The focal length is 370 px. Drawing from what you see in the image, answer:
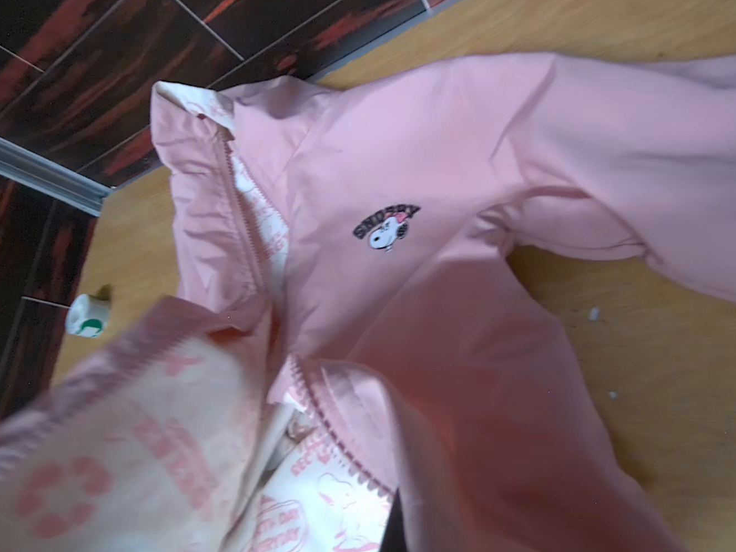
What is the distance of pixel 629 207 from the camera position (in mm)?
191

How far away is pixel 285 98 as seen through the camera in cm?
39.1

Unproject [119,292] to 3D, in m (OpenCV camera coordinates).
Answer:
(-0.349, 0.024, 0.586)

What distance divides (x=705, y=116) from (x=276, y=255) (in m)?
0.34

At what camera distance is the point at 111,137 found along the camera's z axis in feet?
2.12

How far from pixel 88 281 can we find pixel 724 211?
2.601ft

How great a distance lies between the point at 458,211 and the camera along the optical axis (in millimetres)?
283

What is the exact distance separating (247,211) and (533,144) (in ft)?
0.94

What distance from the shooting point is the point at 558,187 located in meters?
0.23

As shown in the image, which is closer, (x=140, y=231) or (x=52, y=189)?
(x=140, y=231)

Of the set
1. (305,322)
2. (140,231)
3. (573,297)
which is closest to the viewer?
(573,297)

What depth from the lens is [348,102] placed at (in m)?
0.35

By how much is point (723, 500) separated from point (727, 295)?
9.5 cm

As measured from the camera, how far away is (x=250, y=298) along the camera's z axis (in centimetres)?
34.8

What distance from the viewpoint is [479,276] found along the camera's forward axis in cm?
21.5

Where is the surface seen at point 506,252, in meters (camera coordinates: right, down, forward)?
(0.091, -0.014, 0.232)

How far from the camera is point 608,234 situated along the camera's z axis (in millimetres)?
207

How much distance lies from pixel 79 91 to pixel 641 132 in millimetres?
665

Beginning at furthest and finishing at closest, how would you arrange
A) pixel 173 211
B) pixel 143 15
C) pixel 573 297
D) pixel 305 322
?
1. pixel 173 211
2. pixel 143 15
3. pixel 305 322
4. pixel 573 297

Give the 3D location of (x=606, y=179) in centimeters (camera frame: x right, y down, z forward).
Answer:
(13.7, -5.1, 19.8)

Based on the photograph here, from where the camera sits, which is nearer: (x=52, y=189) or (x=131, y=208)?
(x=131, y=208)

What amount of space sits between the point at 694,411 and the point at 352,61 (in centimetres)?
43.5

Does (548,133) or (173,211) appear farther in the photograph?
(173,211)
